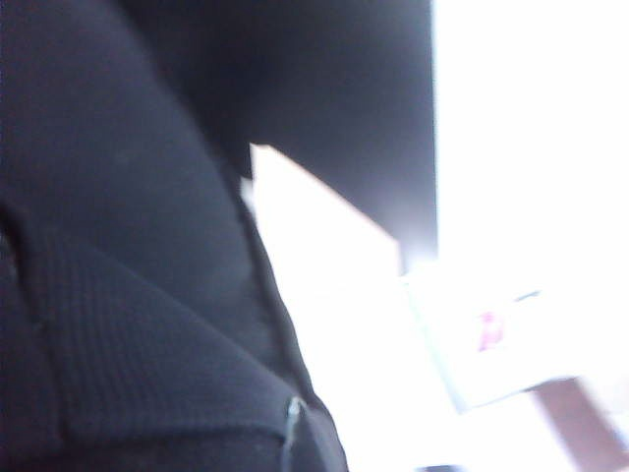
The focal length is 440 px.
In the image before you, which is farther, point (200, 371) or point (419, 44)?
point (419, 44)

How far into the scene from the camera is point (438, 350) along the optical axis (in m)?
0.837

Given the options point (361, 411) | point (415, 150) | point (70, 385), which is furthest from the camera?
point (361, 411)

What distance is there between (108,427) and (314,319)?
0.830 meters

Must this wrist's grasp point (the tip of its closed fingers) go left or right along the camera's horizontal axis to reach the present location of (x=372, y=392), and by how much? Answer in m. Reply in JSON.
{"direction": "right", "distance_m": 0.100}

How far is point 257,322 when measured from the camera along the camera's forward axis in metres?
0.127

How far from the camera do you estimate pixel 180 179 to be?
0.127 m

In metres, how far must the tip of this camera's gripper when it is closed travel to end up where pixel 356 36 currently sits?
0.380

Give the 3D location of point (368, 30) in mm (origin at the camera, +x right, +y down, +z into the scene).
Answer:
(41, -186, 404)

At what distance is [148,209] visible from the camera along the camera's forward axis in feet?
0.372

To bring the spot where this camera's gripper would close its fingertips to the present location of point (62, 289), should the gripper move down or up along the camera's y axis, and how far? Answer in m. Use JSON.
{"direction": "up", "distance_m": 0.028}

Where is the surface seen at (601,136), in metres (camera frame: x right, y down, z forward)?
(0.497, -0.180, 0.798)

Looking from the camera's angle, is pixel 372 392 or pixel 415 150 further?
pixel 372 392

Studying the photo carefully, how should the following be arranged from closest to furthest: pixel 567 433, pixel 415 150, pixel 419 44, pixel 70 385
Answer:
pixel 70 385 < pixel 419 44 < pixel 415 150 < pixel 567 433

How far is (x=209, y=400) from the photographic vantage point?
86 mm

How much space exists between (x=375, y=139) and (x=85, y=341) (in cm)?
45.4

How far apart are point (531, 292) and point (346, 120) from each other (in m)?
0.904

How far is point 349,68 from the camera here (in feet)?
1.397

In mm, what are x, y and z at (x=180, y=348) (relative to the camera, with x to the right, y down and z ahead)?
(-29, 23, 92)

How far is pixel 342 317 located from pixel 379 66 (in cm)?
56.0

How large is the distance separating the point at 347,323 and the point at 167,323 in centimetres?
80.7

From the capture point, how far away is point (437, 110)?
49.9 cm

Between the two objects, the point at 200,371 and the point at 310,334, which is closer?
the point at 200,371

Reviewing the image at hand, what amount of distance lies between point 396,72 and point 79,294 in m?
0.417

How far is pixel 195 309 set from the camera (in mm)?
111

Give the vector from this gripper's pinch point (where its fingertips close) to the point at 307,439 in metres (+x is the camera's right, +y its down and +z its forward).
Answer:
(0.006, -0.001, -0.014)

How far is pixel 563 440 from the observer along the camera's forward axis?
1.511 meters
